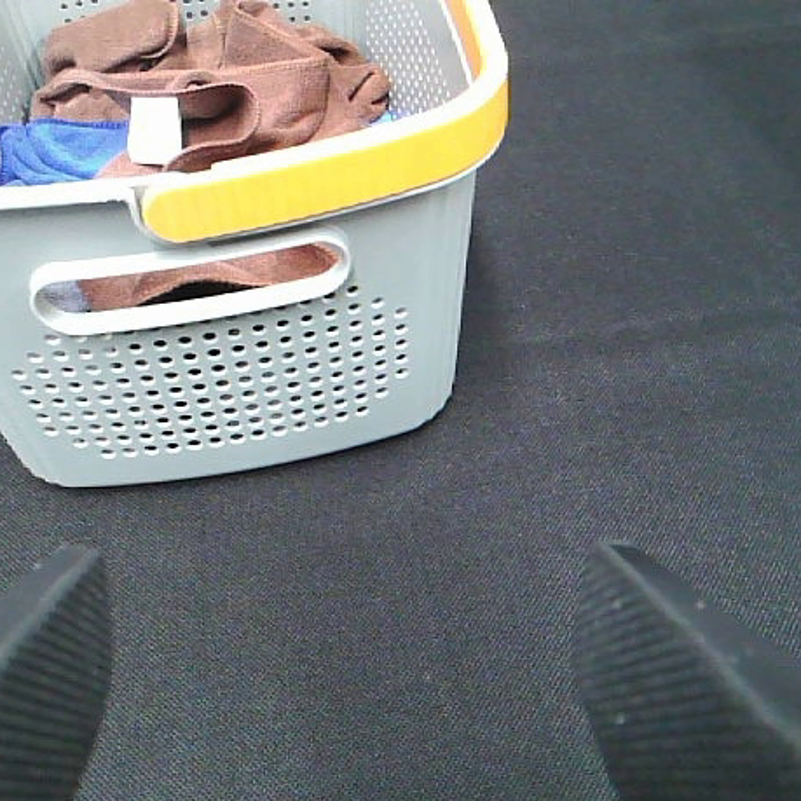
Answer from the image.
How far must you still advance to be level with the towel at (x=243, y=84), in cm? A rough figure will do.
39 cm
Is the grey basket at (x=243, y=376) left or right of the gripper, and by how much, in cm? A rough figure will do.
4 cm to the left
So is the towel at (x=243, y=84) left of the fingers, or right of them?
left
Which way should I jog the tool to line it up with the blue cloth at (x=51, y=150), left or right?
left
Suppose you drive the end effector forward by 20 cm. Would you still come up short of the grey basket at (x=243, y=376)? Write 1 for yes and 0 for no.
1
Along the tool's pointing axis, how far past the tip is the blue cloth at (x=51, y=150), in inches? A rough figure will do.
16 in
